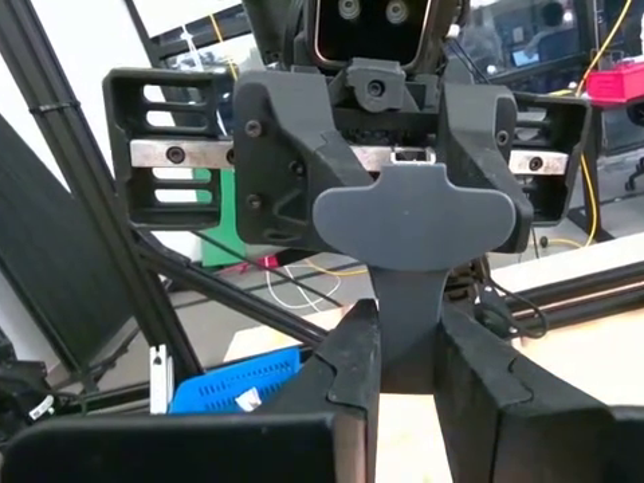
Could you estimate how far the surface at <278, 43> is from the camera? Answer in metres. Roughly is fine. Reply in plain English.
The z-distance from the camera to the surface at <278, 43> is 0.23 metres.
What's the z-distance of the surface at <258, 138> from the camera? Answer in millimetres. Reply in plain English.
Measured from the camera, the surface at <258, 138> is 154 millimetres away.
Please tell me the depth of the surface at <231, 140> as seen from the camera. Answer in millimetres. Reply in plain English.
The surface at <231, 140> sits 170 millimetres from the camera.
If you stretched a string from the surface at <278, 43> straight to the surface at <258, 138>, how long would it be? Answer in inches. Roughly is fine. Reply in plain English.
The real-world distance between the surface at <278, 43> and the surface at <258, 138> is approximately 4 inches.
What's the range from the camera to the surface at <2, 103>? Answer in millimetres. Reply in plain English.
The surface at <2, 103> has a depth from the camera of 2844 millimetres.
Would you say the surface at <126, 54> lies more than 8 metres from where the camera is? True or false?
false
